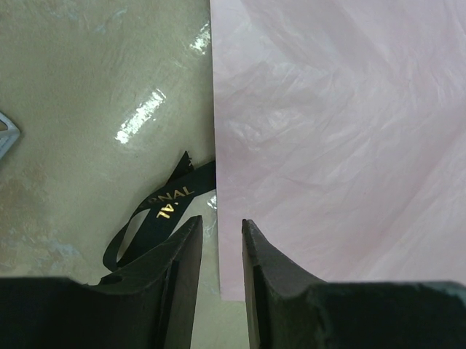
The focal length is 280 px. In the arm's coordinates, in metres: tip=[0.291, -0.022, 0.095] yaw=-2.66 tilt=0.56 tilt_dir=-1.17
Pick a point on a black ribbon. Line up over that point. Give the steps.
Black ribbon: pixel (169, 201)
Going straight down, the gripper lands at: (221, 183)
Gap right in the picture ≈ -0.041 m
Gap up in the picture ≈ -0.019 m
Picture right, in the arm's axes = (cos(yaw), sin(yaw)) = (cos(-2.66), sin(-2.66)) = (-0.886, -0.463)
Picture up, in the arm's axes = (-sin(yaw), cos(yaw)) = (0.463, -0.886)
Move = gap right × picture right + gap up × picture up = -0.041 × (-0.886, -0.463) + (-0.019) × (0.463, -0.886) = (0.028, 0.036) m
Goal = tip + move = (0.291, -0.022) + (0.028, 0.036) = (0.319, 0.014) m
Distance to move = √(0.028² + 0.036²) = 0.046 m
Lined up before moving (within 0.02 m)? 0.046 ≥ 0.02, so no
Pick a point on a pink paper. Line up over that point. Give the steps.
Pink paper: pixel (340, 94)
Going straight down, the gripper lands at: (221, 183)
Gap right in the picture ≈ 0.085 m
Gap up in the picture ≈ 0.066 m
Picture right, in the arm's axes = (cos(yaw), sin(yaw)) = (cos(-2.66), sin(-2.66)) = (-0.886, -0.463)
Picture up, in the arm's axes = (-sin(yaw), cos(yaw)) = (0.463, -0.886)
Move = gap right × picture right + gap up × picture up = 0.085 × (-0.886, -0.463) + 0.066 × (0.463, -0.886) = (-0.045, -0.098) m
Goal = tip + move = (0.291, -0.022) + (-0.045, -0.098) = (0.246, -0.120) m
Distance to move = √((-0.045)² + (-0.098)²) = 0.108 m
Lined up before moving (within 0.02 m)? 0.108 ≥ 0.02, so no
